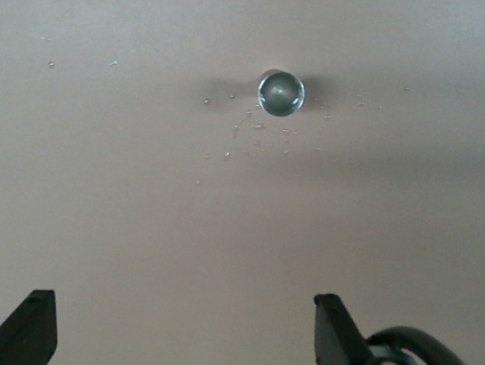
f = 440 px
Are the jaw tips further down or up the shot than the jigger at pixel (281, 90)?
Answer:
The jaw tips are further down in the shot.
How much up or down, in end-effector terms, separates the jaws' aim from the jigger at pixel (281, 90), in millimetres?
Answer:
Around 97 millimeters up, I think.
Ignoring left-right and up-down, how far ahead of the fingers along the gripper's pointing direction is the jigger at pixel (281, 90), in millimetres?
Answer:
Still 314 millimeters.
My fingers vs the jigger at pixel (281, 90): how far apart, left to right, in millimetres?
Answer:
Close to 81 millimeters to the right.
